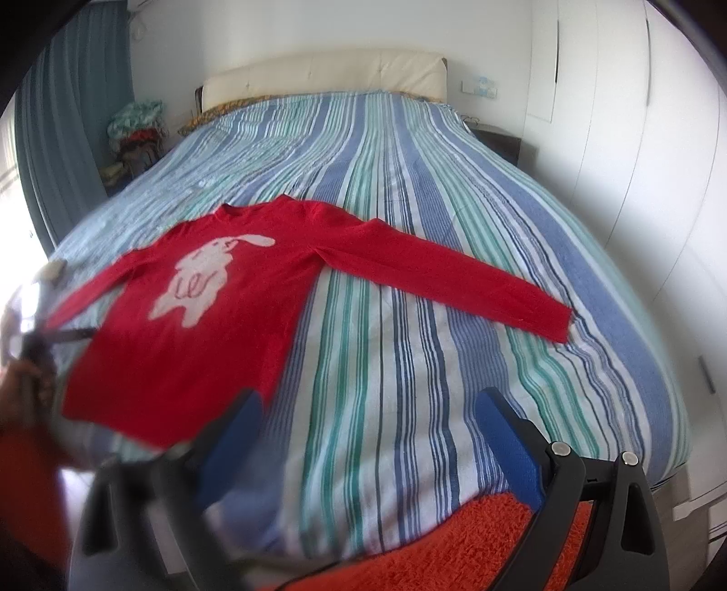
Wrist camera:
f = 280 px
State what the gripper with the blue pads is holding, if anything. The gripper with the blue pads is open and holding nothing.
How far would I have to move to get from the point @ (455,546) to the surface at (357,217) in a straight line? Tell me briefly. I'd say 46.3 cm.
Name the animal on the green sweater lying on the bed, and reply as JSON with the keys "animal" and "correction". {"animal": "a white rabbit-like figure", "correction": "the sweater is red, not green"}
I'd like the distance from the camera to the sweater @ (255,291). Tell me briefly. 33.0 cm, roughly.
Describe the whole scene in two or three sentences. A bedroom is seen from a camera above a pair of dark gripper jaws with blue pads. A garment with long sleeves is spread out on a large bed with a striped cover, and white cabinet doors line the right side. A blue-grey curtain hangs on the left, and another gripper-like device is partly visible at the left edge.
i need the depth for the cream headboard @ (327,73)
Tell me briefly. It's roughly 121.4 cm from the lens.
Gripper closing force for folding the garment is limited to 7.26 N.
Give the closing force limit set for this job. The closing force limit is 7.26 N.
What's the camera's distance to the point @ (455,546)? Tell me briefly. I'd say 12.0 cm.
